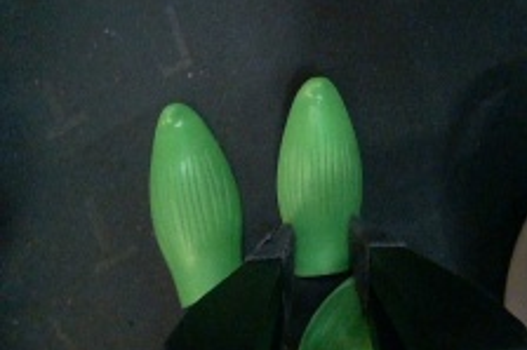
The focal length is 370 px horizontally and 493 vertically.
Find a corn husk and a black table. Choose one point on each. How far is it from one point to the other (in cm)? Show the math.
Corn husk: at (323, 165), depth ~ 13.1 cm
Black table: at (97, 19), depth ~ 13.8 cm
Offset in the image plane ~ 9.4 cm
Depth offset = 13.8 - 13.1 = 0.7 cm
Straight-line distance = sqrt(offset in the image plane**2 + depth offset**2) = sqrt(9.4**2 + 0.7**2) = 9.4 cm
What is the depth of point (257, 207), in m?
0.14
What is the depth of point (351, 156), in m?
0.14
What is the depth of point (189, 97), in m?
0.14
